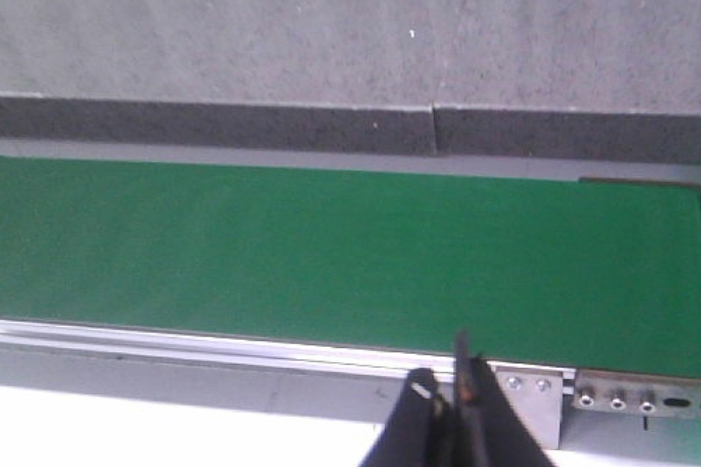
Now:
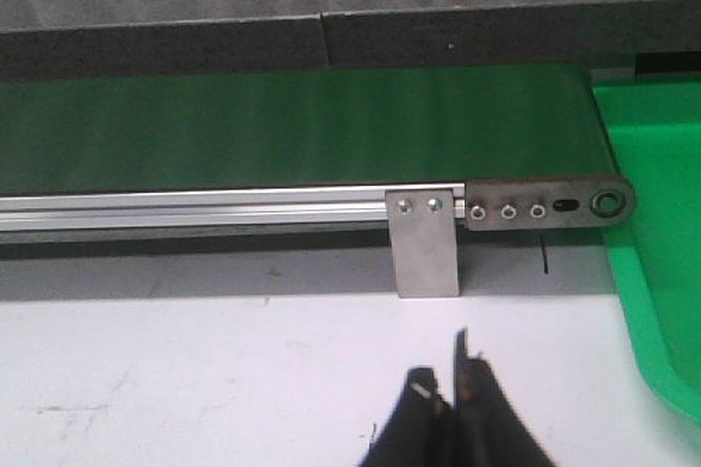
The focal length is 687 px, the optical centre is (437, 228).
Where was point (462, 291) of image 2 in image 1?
[561, 445]
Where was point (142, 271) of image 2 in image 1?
[257, 376]
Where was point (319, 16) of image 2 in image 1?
[431, 108]
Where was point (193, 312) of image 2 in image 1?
[306, 435]
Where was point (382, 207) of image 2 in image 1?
hidden
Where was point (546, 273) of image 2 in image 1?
[645, 430]
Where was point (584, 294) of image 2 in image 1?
[683, 464]
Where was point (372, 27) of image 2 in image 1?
[483, 120]
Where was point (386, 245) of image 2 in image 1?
hidden
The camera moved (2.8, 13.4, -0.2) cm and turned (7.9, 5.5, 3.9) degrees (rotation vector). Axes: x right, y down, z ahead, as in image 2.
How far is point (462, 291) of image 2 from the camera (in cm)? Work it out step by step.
Same point in image 1: (561, 445)
Lens distortion: small
Corrected for the turn = (561, 445) rotated by (-7.9, -5.5, -3.9) degrees = (517, 543)
Parallax in y = 543 − 291 = 252 px
Pixels from centre = 543 − 228 = 315 px
Depth = (focal length × move down − pixels from centre × move ahead) / parallax = (687 × 13.4 − 315 × (-0.2)) / 252 = (9205.8 − (-63)) / 252 = 9268.8 / 252 = 36.8 cm
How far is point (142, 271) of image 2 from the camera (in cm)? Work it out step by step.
Same point in image 1: (257, 376)
Lens distortion: small
Corrected for the turn = (257, 376) rotated by (-7.9, -5.5, -3.9) degrees = (190, 501)
Parallax in y = 501 − 271 = 230 px
Pixels from centre = 501 − 228 = 273 px
Depth = (focal length × move down − pixels from centre × move ahead) / parallax = (687 × 13.4 − 273 × (-0.2)) / 230 = (9205.8 − (-54.6)) / 230 = 9260.4 / 230 = 40.3 cm
